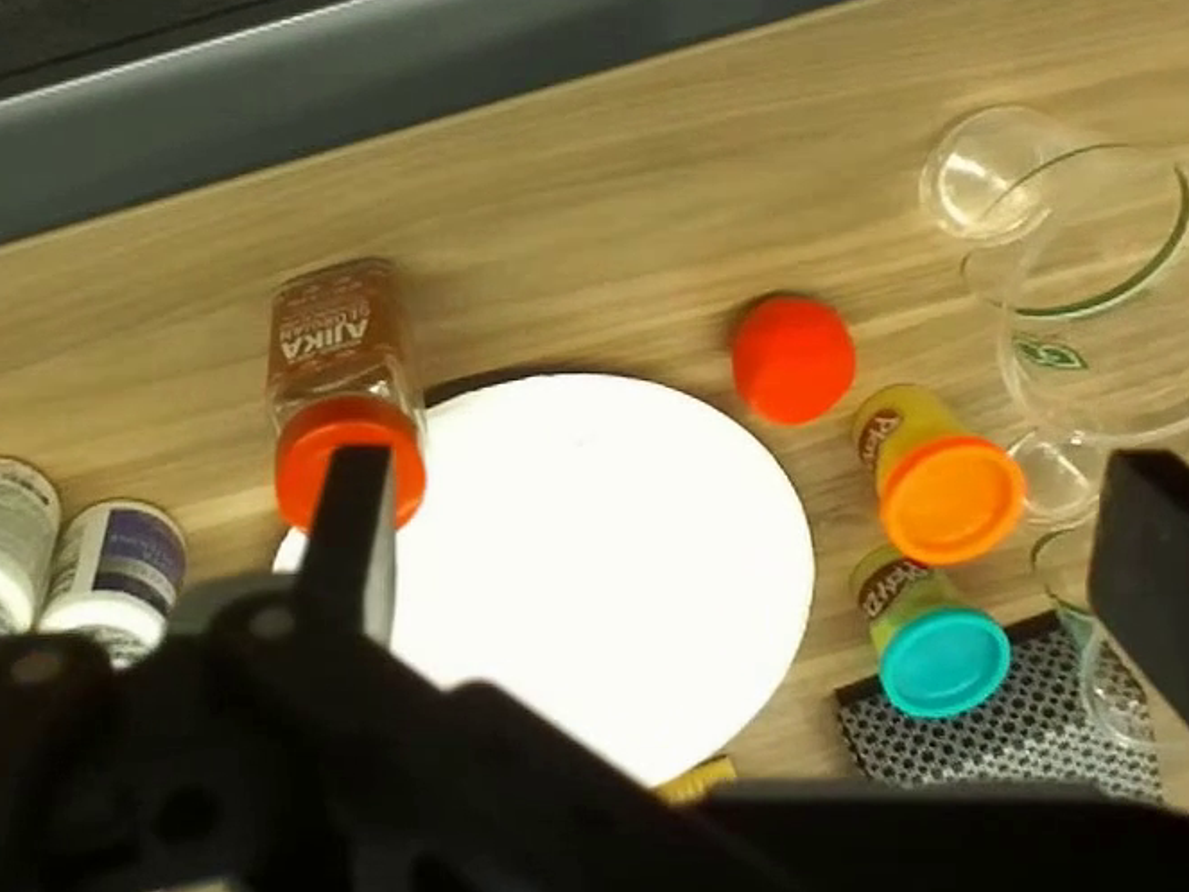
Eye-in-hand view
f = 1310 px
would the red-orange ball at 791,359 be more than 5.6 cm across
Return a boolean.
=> false
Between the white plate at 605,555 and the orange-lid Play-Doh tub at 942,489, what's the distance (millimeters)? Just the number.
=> 134
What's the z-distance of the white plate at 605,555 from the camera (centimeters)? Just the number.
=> 53.0
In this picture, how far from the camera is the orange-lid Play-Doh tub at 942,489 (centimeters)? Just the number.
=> 47.4
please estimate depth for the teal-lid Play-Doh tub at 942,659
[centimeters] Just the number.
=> 51.2
